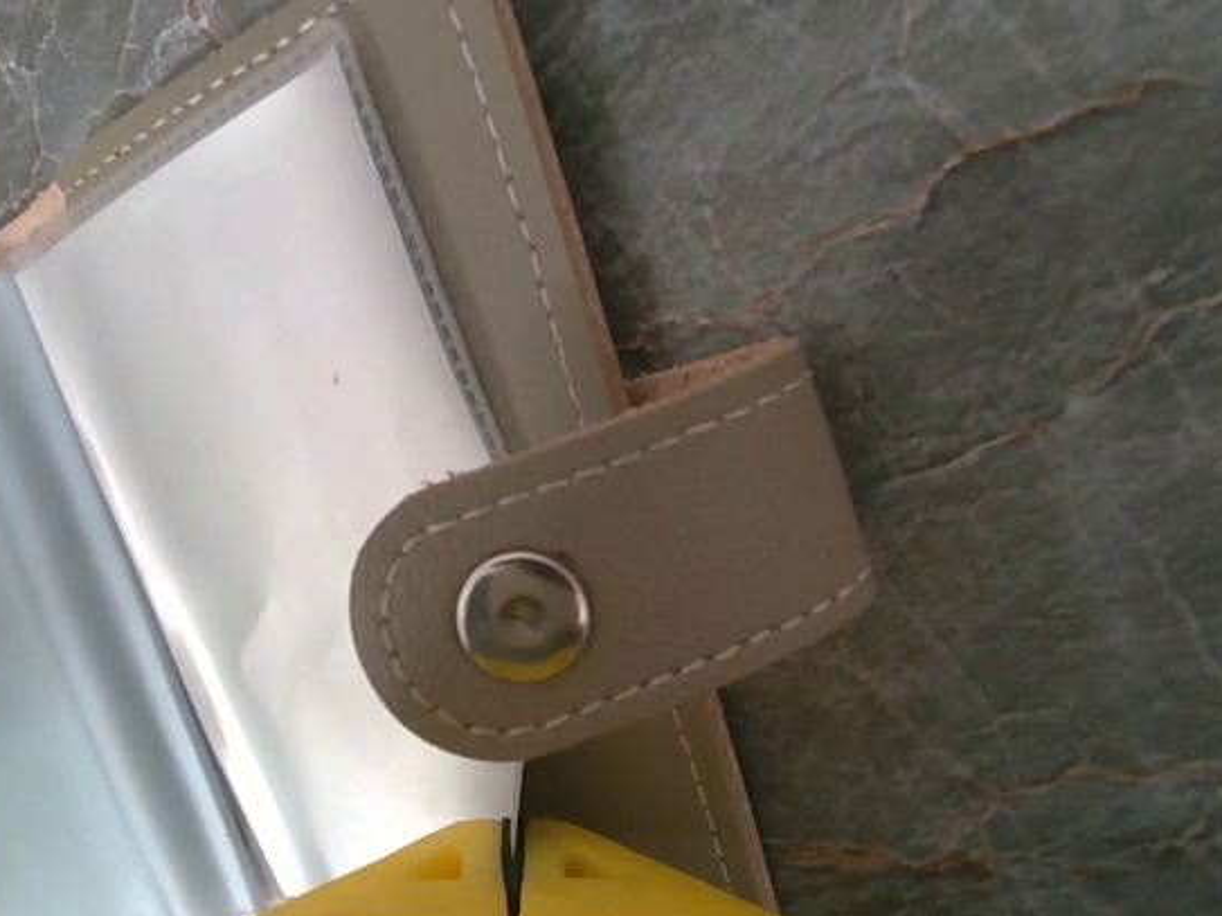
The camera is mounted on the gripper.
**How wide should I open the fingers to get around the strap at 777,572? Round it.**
2 cm

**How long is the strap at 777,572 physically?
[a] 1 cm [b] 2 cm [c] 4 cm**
c

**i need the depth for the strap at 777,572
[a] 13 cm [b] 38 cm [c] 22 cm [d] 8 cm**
d

